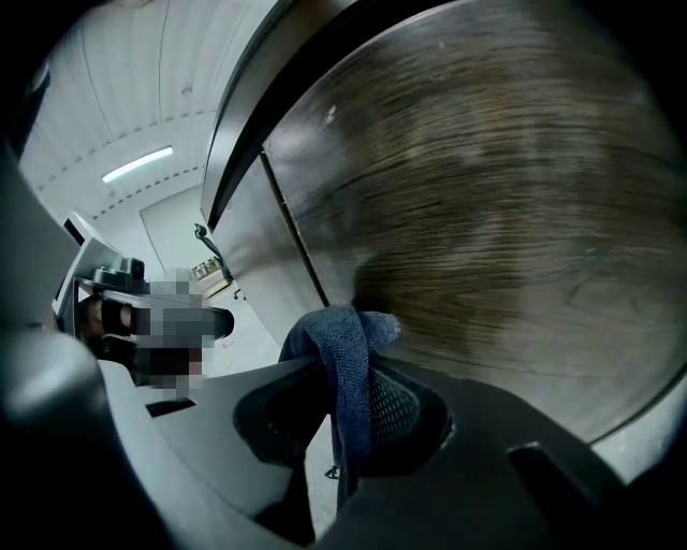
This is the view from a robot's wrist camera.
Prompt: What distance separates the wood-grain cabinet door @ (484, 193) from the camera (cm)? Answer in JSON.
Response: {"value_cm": 5.0}

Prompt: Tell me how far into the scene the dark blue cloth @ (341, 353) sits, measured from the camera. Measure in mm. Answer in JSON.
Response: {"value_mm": 82}

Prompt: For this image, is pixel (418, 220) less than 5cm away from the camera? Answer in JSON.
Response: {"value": false}

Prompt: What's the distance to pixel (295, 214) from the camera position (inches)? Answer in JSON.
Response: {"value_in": 5.0}

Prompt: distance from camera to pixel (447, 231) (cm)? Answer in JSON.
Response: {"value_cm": 6.9}

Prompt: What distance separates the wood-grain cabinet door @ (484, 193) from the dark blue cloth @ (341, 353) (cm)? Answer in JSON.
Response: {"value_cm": 10.1}

